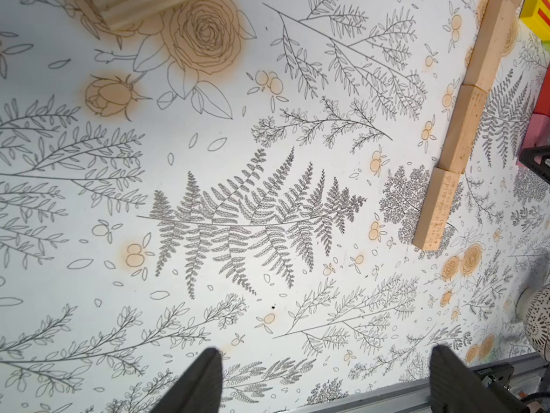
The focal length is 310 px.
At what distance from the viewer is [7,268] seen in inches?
6.78

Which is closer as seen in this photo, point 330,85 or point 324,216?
point 330,85

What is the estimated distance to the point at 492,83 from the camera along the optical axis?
0.258 metres

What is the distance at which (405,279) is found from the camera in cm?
31.0

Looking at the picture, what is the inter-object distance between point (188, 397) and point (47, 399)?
0.168 meters

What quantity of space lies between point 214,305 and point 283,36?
6.68 inches

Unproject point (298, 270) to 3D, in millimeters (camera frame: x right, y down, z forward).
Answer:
(21, 46, 247)

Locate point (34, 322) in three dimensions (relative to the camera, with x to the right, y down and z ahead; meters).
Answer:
(-0.120, 0.054, 0.185)

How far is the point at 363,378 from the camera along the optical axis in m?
0.327

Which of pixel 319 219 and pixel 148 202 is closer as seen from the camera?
pixel 148 202

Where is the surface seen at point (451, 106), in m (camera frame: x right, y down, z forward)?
(0.163, -0.086, 0.264)

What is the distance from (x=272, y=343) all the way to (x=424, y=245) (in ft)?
0.526

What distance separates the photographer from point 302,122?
210 mm

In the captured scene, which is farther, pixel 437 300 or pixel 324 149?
pixel 437 300

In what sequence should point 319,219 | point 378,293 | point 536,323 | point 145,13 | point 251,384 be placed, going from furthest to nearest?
point 536,323
point 378,293
point 251,384
point 319,219
point 145,13

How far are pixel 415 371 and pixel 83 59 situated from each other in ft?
1.374

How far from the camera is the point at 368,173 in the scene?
0.246 m

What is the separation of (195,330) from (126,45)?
16.5cm

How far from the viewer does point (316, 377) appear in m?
0.294

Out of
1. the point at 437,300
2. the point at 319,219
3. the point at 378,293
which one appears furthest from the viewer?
the point at 437,300

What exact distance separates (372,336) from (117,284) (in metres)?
0.234

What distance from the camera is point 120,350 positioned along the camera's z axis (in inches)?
8.20

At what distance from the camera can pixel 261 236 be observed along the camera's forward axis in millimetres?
224
